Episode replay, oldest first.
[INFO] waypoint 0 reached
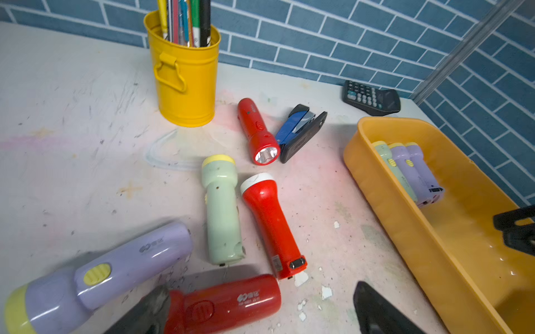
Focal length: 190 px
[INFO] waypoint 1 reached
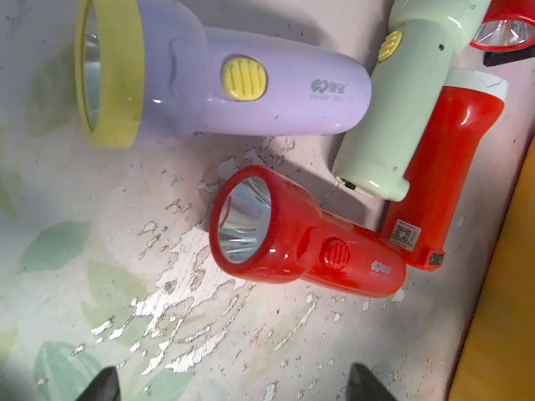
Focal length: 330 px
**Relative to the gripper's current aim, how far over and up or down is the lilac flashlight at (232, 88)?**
Left 0.0cm, then up 6.3cm.

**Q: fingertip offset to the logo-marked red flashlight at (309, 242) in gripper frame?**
Right 3.1cm, then up 0.7cm, then forward 4.7cm.

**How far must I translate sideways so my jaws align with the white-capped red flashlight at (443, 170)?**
Right 13.0cm.

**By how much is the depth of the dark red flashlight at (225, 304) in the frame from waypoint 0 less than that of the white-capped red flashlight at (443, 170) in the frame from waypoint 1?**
4.5cm.

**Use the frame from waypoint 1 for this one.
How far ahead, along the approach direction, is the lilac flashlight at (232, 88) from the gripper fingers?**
5.0cm.

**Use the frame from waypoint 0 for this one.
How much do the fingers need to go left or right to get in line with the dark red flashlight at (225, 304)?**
Left 3.0cm.

